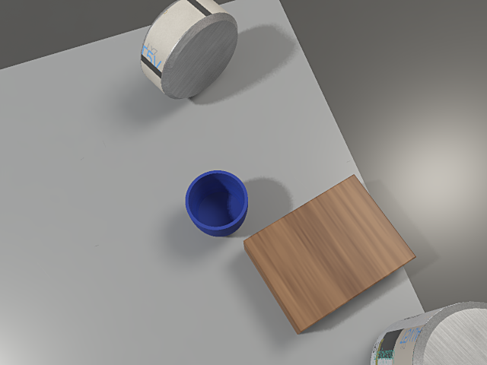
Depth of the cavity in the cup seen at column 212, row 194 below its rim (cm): 3.4cm
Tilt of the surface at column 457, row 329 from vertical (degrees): 90 deg
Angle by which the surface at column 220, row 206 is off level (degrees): 0 deg
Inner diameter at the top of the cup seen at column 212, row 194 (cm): 4.2cm
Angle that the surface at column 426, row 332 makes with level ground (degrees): 46 deg
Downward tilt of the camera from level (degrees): 69 deg
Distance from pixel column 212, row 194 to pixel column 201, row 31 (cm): 12.9cm
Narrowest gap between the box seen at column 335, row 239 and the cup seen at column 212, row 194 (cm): 1.1cm
